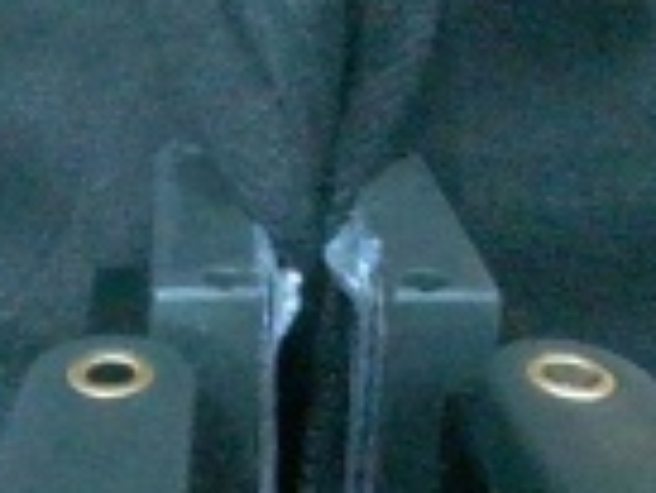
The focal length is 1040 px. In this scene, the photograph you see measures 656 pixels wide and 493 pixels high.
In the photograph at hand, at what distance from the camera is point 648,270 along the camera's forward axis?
5.74 inches

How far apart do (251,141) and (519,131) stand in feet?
0.220

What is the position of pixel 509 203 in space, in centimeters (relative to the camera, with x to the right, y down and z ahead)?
(2.4, -0.6, 14.8)

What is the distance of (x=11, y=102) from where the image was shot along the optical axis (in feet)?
0.499

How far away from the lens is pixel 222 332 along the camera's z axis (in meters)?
0.083

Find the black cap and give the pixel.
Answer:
[289,2]

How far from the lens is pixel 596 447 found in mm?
70

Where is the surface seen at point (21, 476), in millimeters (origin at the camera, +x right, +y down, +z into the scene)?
(-19, 14, 63)

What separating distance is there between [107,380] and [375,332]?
0.070 feet

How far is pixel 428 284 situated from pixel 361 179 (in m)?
0.024

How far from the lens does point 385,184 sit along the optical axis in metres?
0.104

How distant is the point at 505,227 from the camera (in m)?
0.145

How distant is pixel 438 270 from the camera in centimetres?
8.5

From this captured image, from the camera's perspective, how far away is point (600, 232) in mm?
148
